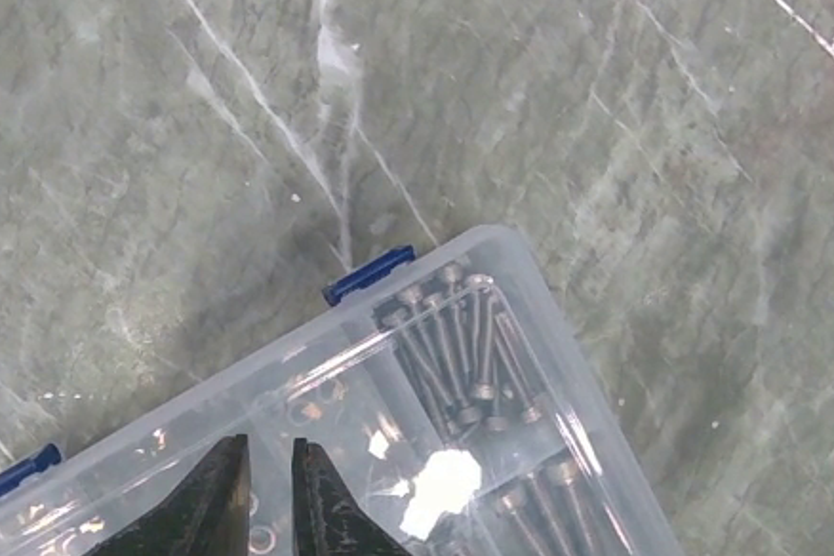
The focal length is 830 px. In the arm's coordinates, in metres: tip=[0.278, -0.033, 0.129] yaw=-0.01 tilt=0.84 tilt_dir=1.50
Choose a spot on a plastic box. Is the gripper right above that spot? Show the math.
Plastic box: pixel (494, 473)
Going straight down, the gripper lands at: (262, 406)
Gap right in the picture ≈ 0.074 m
Gap up in the picture ≈ -0.022 m
Picture right, in the arm's axes = (cos(yaw), sin(yaw)) = (cos(-0.01), sin(-0.01)) = (1.000, -0.010)
Picture up, in the arm's axes = (-sin(yaw), cos(yaw)) = (0.010, 1.000)
Move = gap right · picture right + gap up · picture up = 0.074 · (1.000, -0.010) + (-0.022) · (0.010, 1.000) = (0.074, -0.023) m
New position = tip + move = (0.278, -0.033) + (0.074, -0.023) = (0.352, -0.056) m
Length of the move = √(0.074² + (-0.023)²) = 0.077 m
Lined up (within 0.02 m)? 0.077 ≥ 0.02, so no
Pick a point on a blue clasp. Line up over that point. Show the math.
Blue clasp: pixel (46, 457)
Going straight down, the gripper lands at: (262, 406)
Gap right in the picture ≈ -0.061 m
Gap up in the picture ≈ -0.014 m
Picture right, in the arm's axes = (cos(yaw), sin(yaw)) = (cos(-0.01), sin(-0.01)) = (1.000, -0.010)
Picture up, in the arm's axes = (-sin(yaw), cos(yaw)) = (0.010, 1.000)
Move = gap right · picture right + gap up · picture up = -0.061 · (1.000, -0.010) + (-0.014) · (0.010, 1.000) = (-0.061, -0.013) m
New position = tip + move = (0.278, -0.033) + (-0.061, -0.013) = (0.217, -0.046) m
Length of the move = √((-0.061)² + (-0.013)²) = 0.062 m
Lined up already (within 0.02 m)? 0.062 ≥ 0.02, so no
